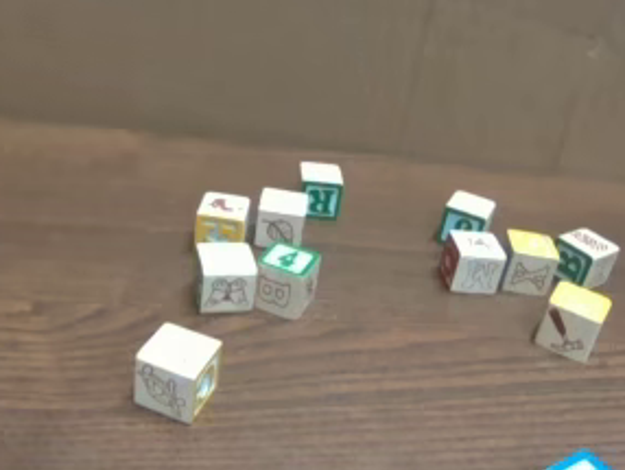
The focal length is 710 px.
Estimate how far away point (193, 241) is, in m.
0.468
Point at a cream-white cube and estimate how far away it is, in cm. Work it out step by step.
Pixel: (180, 355)
Opposite edges: (161, 412), (191, 330)
Size in pixels = √((191 - 161)² + (412 - 330)²) = 87 px
True size ≈ 4.0 cm
Distance from the camera = focal length × true size / size in pixels = 710 × 4.0 / 87 = 32.6 cm
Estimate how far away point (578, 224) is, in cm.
56.8
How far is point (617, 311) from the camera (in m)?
0.460
